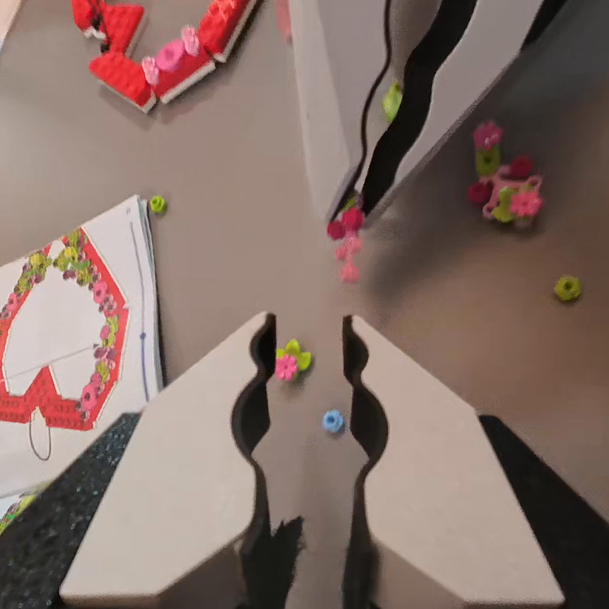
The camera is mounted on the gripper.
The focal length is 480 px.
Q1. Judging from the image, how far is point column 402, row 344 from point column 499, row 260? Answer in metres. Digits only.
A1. 0.045

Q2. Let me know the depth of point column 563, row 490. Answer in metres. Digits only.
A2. 0.075

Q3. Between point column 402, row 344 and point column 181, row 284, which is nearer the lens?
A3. point column 402, row 344

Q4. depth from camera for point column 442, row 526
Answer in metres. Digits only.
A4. 0.069

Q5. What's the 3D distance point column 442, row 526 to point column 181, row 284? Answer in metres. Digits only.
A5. 0.174

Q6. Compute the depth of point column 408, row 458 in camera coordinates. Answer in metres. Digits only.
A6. 0.081

